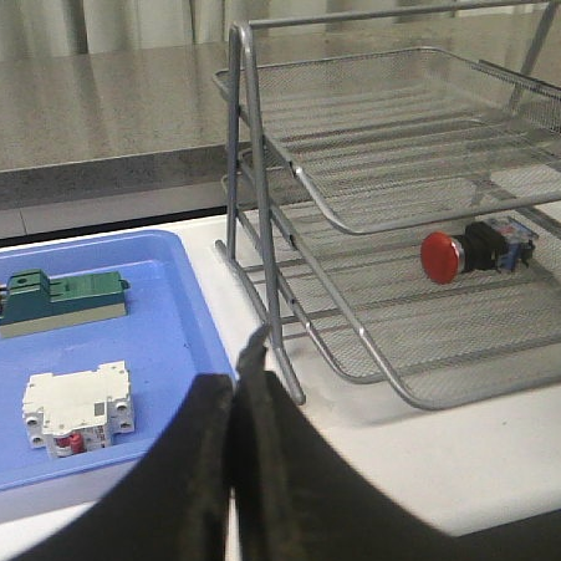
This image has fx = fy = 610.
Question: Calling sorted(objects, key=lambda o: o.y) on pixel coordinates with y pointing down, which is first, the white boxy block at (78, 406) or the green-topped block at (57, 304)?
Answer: The green-topped block

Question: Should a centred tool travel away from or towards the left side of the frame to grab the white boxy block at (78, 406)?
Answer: Towards

